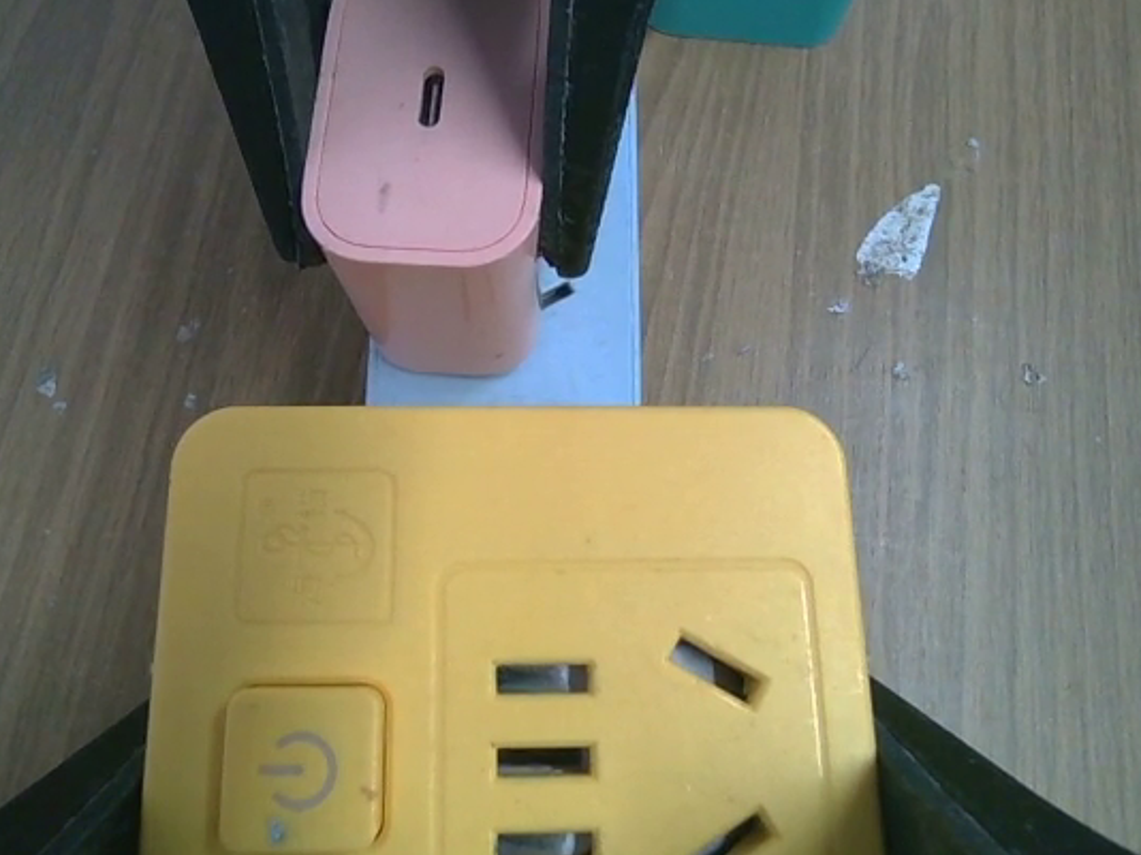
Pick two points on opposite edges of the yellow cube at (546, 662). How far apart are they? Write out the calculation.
Physical span ≈ 6.0 cm
Edges: (154, 662), (866, 662)
Apparent span = 866 − 154 = 712 px
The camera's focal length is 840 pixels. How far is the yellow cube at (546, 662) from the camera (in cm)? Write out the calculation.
Distance = focal length × physical span ÷ apparent span = 840 × 6.0 ÷ 712 = 7.1 cm
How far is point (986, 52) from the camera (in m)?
0.200
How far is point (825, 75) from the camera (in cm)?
19.6
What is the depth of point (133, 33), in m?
0.194
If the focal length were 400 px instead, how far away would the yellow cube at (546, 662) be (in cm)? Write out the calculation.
Distance = focal length × physical span ÷ apparent span = 400 × 6.0 ÷ 712 = 3.4 cm
